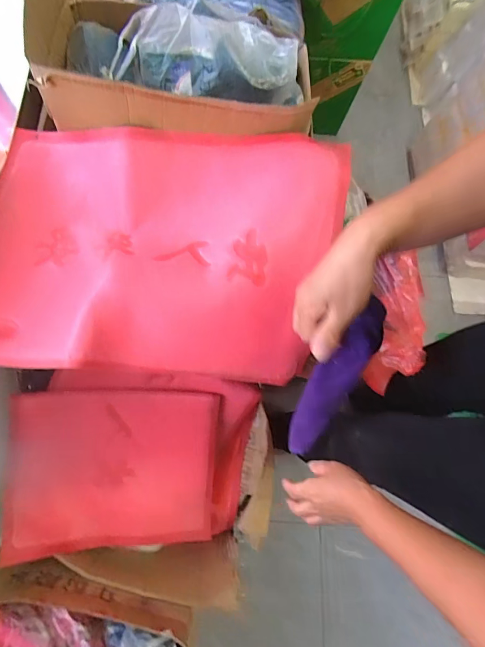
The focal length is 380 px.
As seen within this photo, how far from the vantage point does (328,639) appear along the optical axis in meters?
1.136

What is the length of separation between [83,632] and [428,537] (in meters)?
0.619

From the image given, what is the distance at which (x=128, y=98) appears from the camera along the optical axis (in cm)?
56.1

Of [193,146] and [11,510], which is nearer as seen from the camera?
[193,146]

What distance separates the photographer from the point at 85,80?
1.745 ft

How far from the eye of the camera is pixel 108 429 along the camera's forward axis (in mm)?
828

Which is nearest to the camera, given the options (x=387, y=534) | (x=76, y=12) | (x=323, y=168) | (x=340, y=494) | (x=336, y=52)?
(x=387, y=534)

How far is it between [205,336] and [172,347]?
0.185 ft

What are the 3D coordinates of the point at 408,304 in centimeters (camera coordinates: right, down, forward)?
(28.5, -3.6, 69.2)

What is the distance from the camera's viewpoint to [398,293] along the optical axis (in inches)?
27.25

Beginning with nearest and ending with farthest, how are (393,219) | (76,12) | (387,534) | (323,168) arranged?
1. (393,219)
2. (387,534)
3. (323,168)
4. (76,12)

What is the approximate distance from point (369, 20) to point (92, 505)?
4.545ft

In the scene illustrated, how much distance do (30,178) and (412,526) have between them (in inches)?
31.25

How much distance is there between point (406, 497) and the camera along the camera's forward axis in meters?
0.654

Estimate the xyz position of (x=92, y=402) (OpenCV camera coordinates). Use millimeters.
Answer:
(-337, 174, 815)

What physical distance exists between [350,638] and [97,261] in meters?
1.237

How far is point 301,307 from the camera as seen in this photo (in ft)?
1.332

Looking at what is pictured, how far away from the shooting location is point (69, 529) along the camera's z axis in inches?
30.71

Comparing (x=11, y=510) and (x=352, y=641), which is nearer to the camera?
(x=11, y=510)

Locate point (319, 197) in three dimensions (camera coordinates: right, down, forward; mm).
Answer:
(122, -209, 623)

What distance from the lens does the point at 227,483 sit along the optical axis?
95.1 cm

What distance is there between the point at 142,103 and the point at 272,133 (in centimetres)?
22.5
